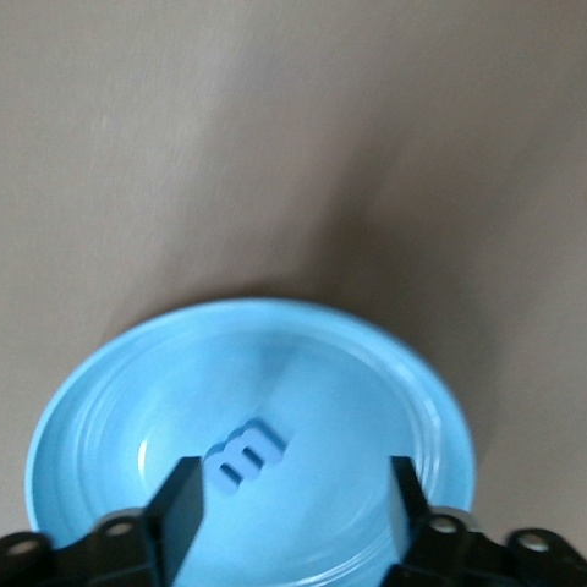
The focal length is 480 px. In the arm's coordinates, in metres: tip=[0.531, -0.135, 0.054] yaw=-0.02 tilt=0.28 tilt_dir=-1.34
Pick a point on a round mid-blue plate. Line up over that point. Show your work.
Round mid-blue plate: pixel (295, 396)
Going straight down, the gripper lands at: (293, 392)
Error right in the image ≈ 0.000 m
Error up in the image ≈ -0.002 m
Image right, in the arm's axes = (cos(yaw), sin(yaw)) = (cos(-0.02), sin(-0.02)) = (1.000, -0.020)
Image up, in the arm's axes = (-sin(yaw), cos(yaw)) = (0.020, 1.000)
Move = error right × image right + error up × image up = 0.000 × (1.000, -0.020) + (-0.002) × (0.020, 1.000) = (0.000, -0.002) m
New position = tip + move = (0.531, -0.135) + (0.000, -0.002) = (0.531, -0.137) m
Length of the move = √(0.000² + (-0.002)²) = 0.002 m
Lined up to begin with (within 0.02 m)? 0.002 < 0.02, so yes
